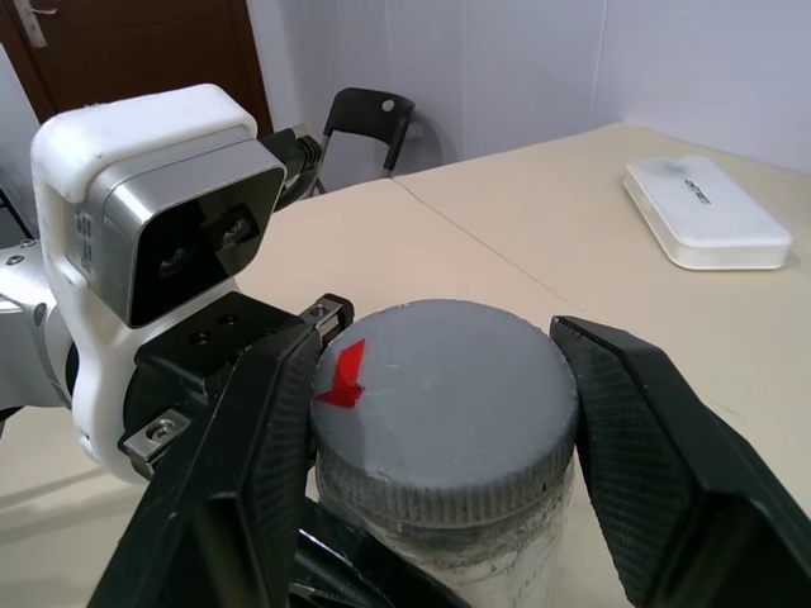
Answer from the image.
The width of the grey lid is 4.5 cm.
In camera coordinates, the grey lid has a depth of 8.7 cm.
